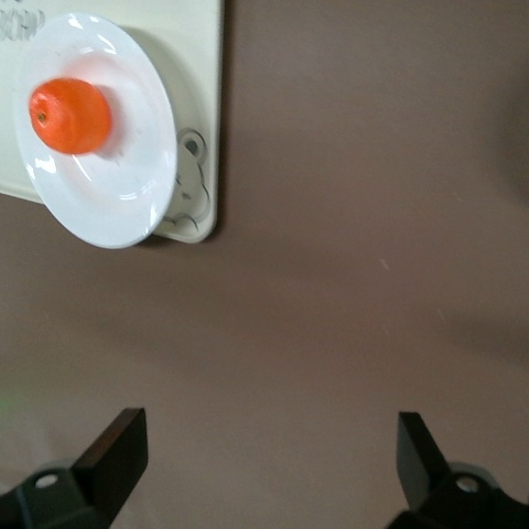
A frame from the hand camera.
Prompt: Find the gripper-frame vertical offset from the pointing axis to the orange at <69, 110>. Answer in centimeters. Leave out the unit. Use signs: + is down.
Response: -18.0

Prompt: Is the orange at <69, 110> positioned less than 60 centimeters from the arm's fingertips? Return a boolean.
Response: true

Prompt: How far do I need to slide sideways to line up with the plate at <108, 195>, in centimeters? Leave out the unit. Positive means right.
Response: -20.5

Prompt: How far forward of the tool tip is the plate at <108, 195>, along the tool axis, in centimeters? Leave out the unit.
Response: 32.9

